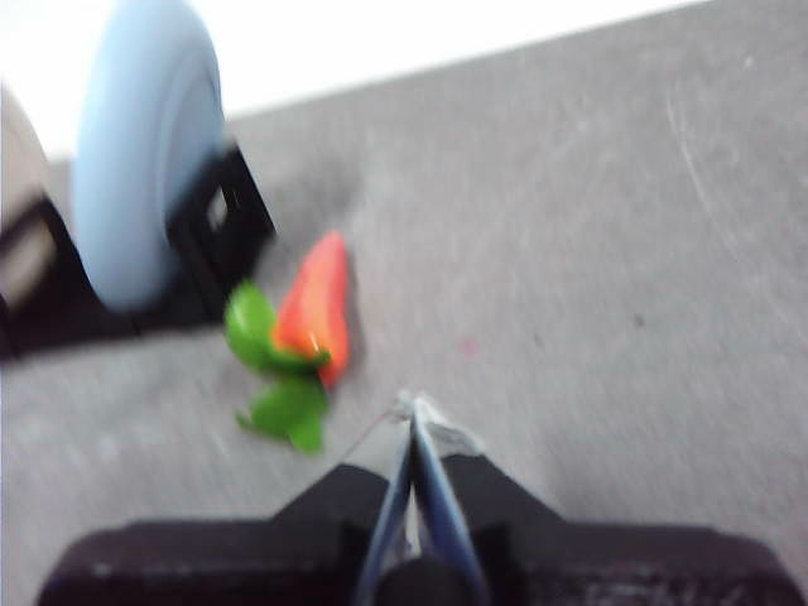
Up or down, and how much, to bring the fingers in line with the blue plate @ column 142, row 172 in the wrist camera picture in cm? up: 2.8 cm
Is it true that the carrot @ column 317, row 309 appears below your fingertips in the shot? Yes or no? no
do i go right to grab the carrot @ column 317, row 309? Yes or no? no
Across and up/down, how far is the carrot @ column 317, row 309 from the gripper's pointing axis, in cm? left: 5.4 cm; down: 4.8 cm
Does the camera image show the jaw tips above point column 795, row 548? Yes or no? yes
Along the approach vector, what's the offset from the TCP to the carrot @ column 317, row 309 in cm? around 18.1 cm
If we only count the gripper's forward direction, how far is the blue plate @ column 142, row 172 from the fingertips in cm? around 18.4 cm
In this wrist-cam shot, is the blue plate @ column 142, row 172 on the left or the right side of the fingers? left
